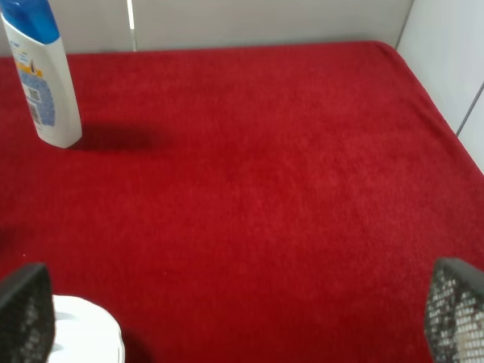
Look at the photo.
Question: by how far is the white lid seen at (81, 335) above or below the gripper axis in the wrist cam image
Answer: down: 17.2 cm

Question: Robot, how far are your fingertips from the shampoo bottle seen at (39, 68)?
Answer: approximately 38.5 cm

Question: how far left-right is the white lid seen at (81, 335) relative to the hand
Answer: left: 10.2 cm

Question: How far to go forward till I'm level with the white lid seen at (81, 335)?
Answer: approximately 18.6 cm

